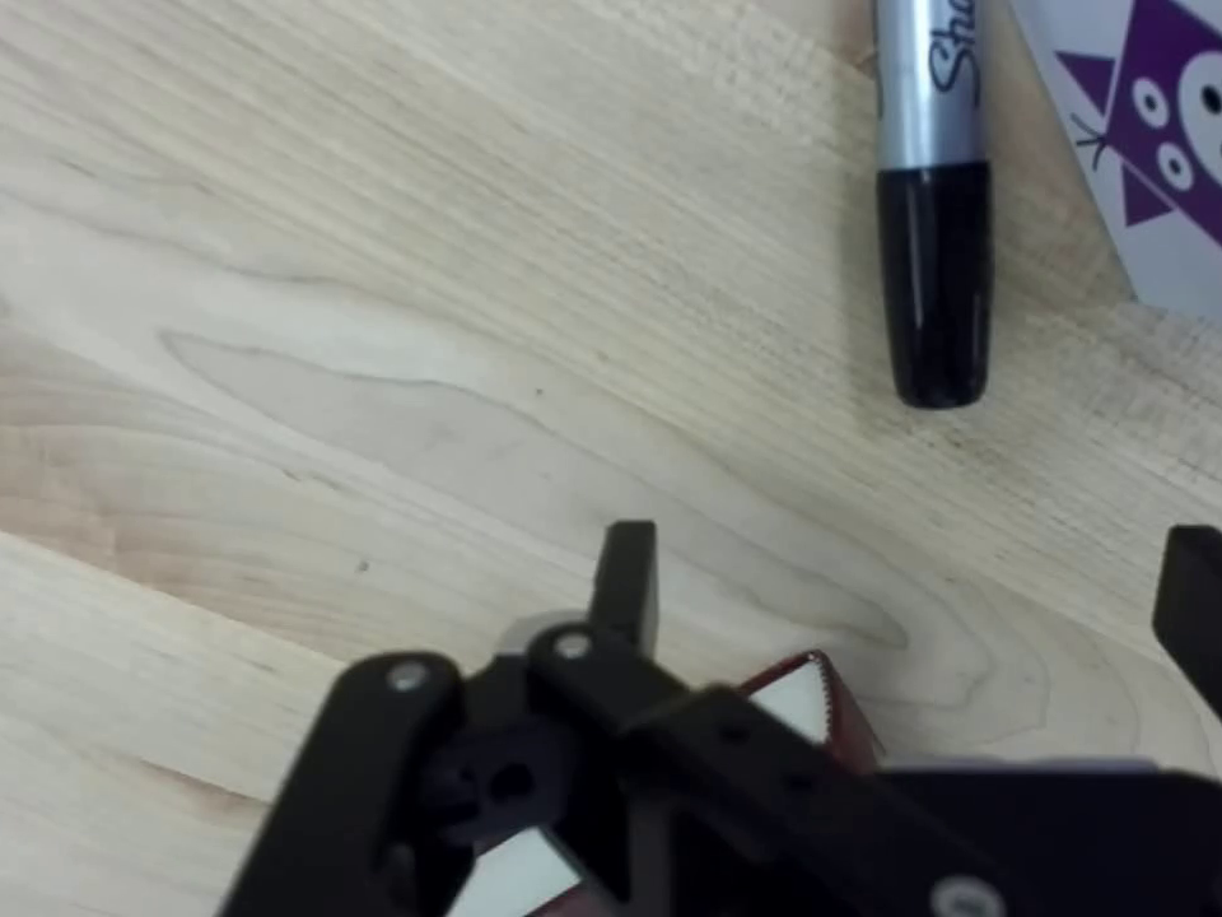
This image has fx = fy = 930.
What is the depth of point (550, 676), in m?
0.11
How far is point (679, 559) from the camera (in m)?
0.22
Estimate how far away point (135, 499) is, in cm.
19.7
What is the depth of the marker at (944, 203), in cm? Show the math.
Actual size ≈ 2.2 cm
Endpoints: (879, 205), (989, 202)
Size in the image = sqrt((989 - 879)^2 + (205 - 202)^2) = 110 px
Depth = focal length * actual size / size in the image = 930 * 2.2 / 110 = 18.6 cm
